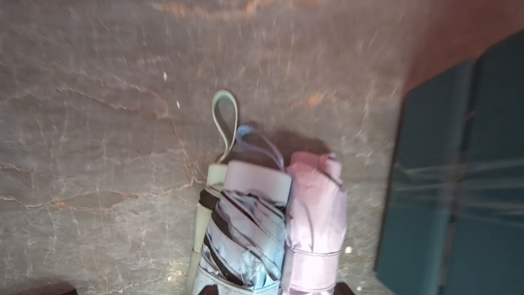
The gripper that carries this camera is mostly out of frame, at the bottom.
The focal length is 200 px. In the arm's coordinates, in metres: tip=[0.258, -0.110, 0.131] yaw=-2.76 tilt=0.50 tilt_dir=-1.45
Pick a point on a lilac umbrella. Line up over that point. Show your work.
Lilac umbrella: at (313, 237)
Going straight down, the gripper lands at: (265, 256)
Error right in the picture ≈ 0.040 m
Error up in the picture ≈ 0.006 m
Picture right, in the arm's axes = (cos(yaw), sin(yaw)) = (cos(-2.76), sin(-2.76)) = (-0.928, -0.372)
Picture up, in the arm's axes = (-sin(yaw), cos(yaw)) = (0.372, -0.928)
Move = error right · picture right + error up · picture up = 0.040 · (-0.928, -0.372) + 0.006 · (0.372, -0.928) = (-0.035, -0.020) m
New position = tip + move = (0.258, -0.110) + (-0.035, -0.020) = (0.223, -0.130) m
Distance to move = √((-0.035)² + (-0.020)²) = 0.040 m
Lined up before moving (within 0.02 m)? 0.040 ≥ 0.02, so no
